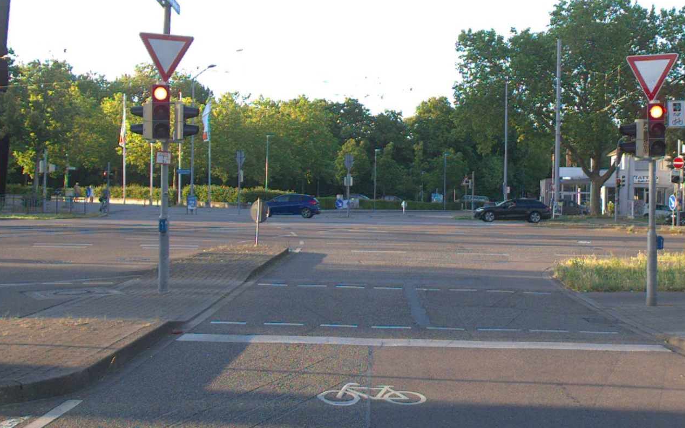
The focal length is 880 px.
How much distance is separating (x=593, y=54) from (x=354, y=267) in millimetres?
47836

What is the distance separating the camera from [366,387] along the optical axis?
7.71 meters

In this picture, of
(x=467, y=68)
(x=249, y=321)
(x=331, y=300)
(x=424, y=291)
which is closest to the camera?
(x=249, y=321)

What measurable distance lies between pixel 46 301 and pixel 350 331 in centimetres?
519

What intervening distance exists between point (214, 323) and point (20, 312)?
2.80 m

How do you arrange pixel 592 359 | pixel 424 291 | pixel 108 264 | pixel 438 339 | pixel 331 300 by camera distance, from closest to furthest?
pixel 592 359 < pixel 438 339 < pixel 331 300 < pixel 424 291 < pixel 108 264

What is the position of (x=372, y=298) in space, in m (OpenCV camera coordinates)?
(0.49, 1.30, 14.31)

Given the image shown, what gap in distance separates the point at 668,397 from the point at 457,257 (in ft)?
53.9

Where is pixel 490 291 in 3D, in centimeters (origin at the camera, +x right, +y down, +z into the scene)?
(266, 133, 1569)

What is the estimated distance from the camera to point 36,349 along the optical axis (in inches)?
339

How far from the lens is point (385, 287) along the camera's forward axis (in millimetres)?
16148

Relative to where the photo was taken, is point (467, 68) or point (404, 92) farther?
point (467, 68)

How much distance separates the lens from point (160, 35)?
1412 cm

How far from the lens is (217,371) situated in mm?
8248

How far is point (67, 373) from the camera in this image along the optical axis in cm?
730

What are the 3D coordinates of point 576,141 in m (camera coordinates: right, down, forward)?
(16.76, -4.93, 61.89)

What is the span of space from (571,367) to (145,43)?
28.3 ft

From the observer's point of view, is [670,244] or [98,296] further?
[670,244]

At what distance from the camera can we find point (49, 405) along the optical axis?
688 centimetres

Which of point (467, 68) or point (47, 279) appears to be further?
point (467, 68)

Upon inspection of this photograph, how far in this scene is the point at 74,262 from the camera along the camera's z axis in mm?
20921

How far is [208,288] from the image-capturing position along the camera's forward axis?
1490cm

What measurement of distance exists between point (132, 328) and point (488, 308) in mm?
5738
